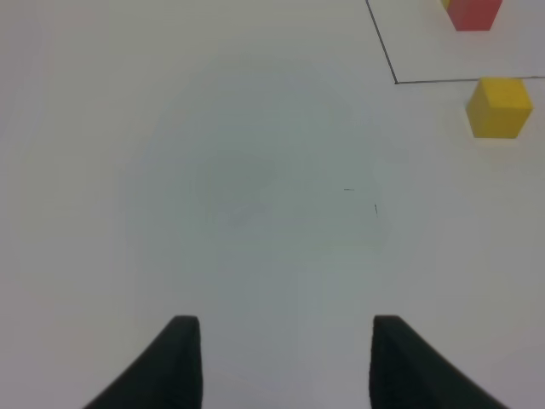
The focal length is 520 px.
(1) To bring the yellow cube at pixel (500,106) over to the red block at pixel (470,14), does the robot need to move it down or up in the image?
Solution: up
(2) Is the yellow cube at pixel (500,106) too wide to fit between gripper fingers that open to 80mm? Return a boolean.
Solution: False
